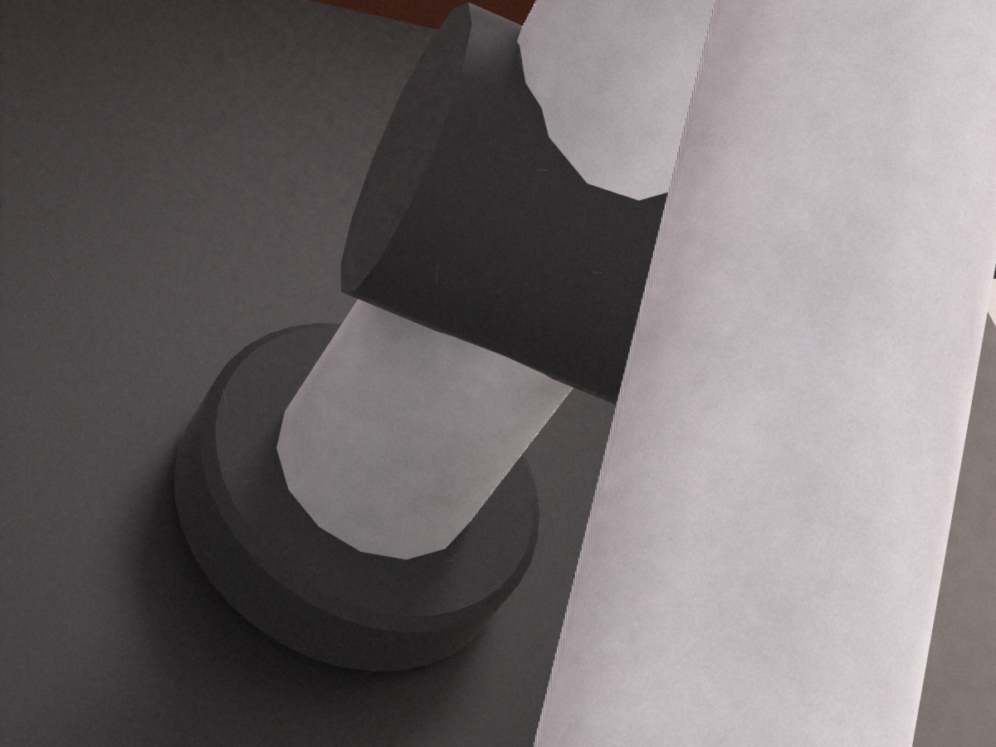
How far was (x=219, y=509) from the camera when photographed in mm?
995

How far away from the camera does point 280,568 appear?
989 millimetres

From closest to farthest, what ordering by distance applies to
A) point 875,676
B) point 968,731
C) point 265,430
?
point 875,676, point 968,731, point 265,430

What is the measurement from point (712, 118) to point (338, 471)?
0.357 m

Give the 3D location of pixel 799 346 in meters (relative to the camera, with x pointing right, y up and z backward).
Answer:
(0.062, 0.006, -0.608)

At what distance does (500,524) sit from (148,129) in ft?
0.707

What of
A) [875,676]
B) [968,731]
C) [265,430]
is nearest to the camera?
[875,676]

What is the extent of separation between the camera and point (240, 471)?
39.51 inches

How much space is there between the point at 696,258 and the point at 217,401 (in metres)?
0.413

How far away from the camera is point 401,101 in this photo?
0.950 metres

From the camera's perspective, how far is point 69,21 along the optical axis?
1139 millimetres

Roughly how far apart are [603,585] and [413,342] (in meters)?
0.347

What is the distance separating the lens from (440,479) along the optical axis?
97.4 centimetres

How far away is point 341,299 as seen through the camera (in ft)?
3.662

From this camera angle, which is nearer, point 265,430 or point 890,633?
point 890,633

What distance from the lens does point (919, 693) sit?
0.605 metres

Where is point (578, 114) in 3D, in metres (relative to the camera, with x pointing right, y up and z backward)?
(0.024, 0.076, -0.870)

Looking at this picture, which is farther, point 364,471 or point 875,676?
point 364,471

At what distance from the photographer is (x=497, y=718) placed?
1034mm

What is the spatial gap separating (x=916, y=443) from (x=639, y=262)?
0.280m

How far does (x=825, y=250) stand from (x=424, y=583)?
1.353ft

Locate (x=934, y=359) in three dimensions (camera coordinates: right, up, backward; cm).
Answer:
(9.1, 0.3, -62.0)
